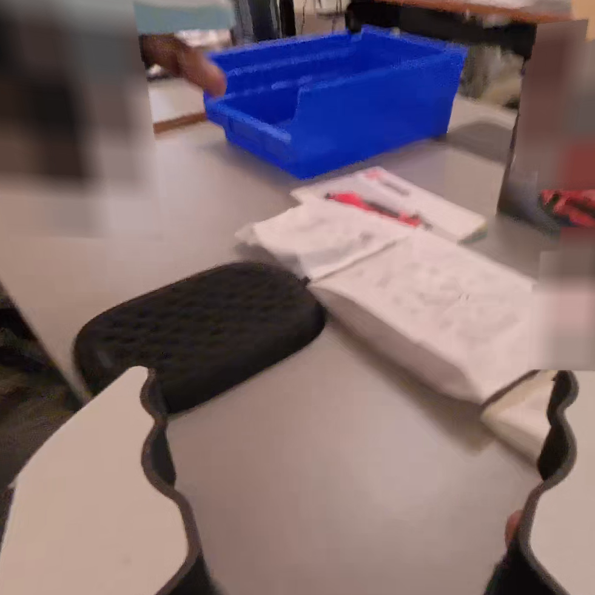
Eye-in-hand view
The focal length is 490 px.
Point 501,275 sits 40.2cm from the camera.
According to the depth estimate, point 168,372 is 34.2cm from the camera.
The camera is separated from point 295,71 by 79.7cm.
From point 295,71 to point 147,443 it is 78.4cm.
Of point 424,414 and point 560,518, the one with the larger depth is point 424,414.
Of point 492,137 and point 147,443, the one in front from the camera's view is point 147,443.
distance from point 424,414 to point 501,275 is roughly 15.8cm
